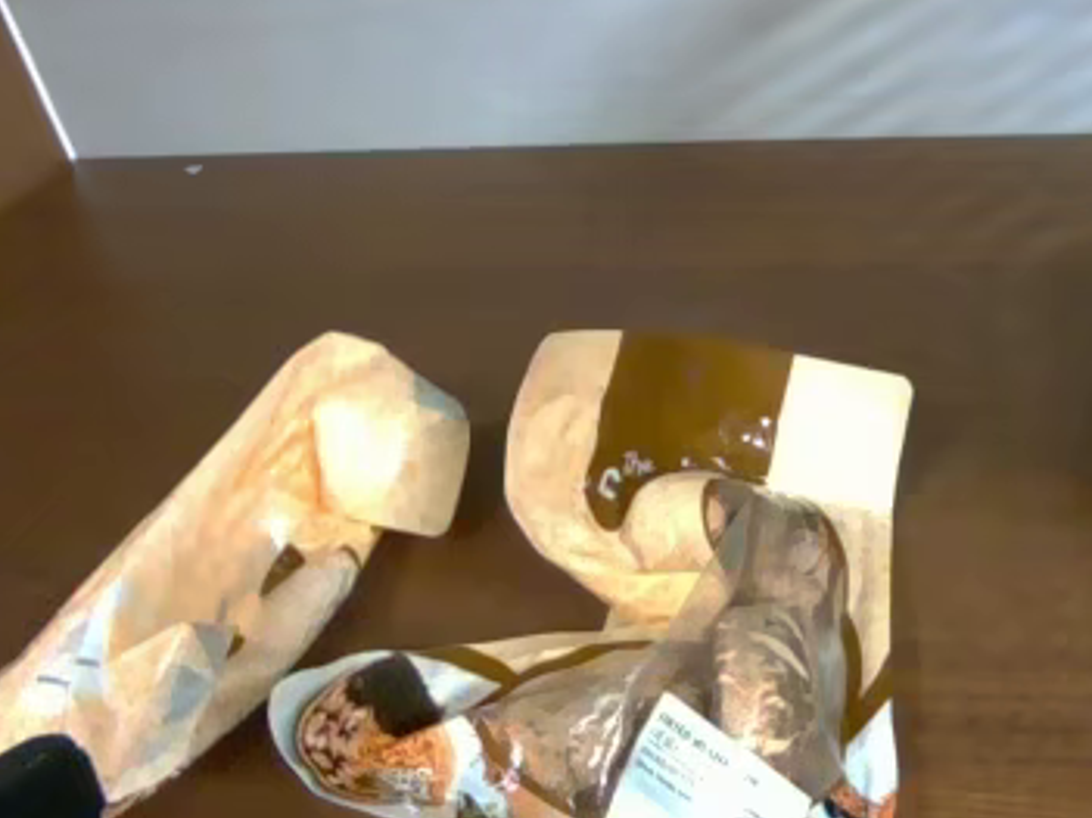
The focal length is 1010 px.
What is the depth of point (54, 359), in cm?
48.0
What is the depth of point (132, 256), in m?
0.56
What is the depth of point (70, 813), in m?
0.08
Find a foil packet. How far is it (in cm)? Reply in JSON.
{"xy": [182, 629], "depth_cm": 25.0}
